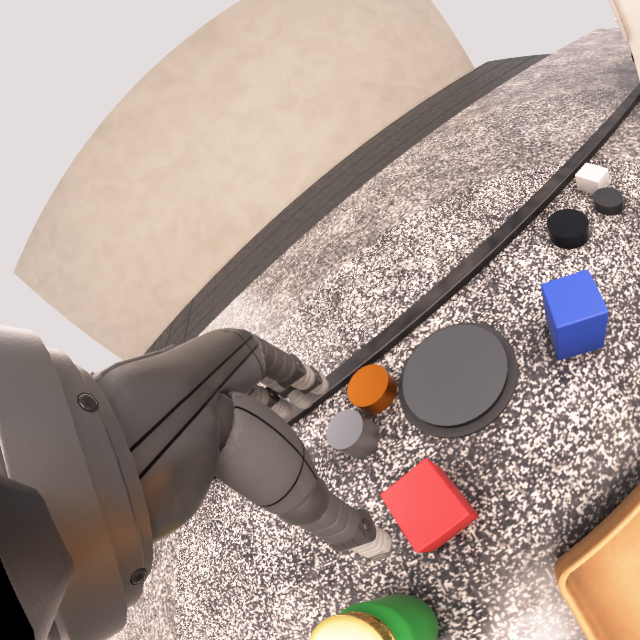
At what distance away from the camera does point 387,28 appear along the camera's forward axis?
10.833ft

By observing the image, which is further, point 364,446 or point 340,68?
point 340,68

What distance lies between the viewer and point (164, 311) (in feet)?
16.26

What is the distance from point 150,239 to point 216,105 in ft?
7.65

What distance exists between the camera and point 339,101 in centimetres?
391.1

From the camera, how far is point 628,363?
0.538ft

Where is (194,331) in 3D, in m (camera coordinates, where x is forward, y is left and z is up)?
(3.828, 1.673, -0.153)

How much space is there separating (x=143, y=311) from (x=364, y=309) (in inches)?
214.58

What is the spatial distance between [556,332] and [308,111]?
4.91 metres

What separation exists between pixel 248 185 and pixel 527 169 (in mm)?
4556

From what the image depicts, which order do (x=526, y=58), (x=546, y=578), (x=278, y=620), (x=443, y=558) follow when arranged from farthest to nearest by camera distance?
(x=526, y=58) > (x=278, y=620) > (x=443, y=558) > (x=546, y=578)

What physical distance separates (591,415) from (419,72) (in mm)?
5872

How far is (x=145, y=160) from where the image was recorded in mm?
3619

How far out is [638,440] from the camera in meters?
0.13

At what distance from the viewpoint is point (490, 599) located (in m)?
0.13

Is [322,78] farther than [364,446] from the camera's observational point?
Yes

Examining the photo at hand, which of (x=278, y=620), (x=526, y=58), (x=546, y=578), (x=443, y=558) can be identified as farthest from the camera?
(x=526, y=58)

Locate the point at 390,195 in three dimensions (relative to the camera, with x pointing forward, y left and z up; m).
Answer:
(0.615, -0.154, 0.272)

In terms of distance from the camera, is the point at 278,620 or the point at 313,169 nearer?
the point at 278,620

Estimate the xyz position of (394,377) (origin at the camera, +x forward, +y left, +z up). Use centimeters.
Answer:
(33.6, -8.5, -6.5)

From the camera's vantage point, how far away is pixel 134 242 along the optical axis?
4.20 m

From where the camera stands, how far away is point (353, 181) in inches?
136.44

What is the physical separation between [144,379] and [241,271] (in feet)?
13.57
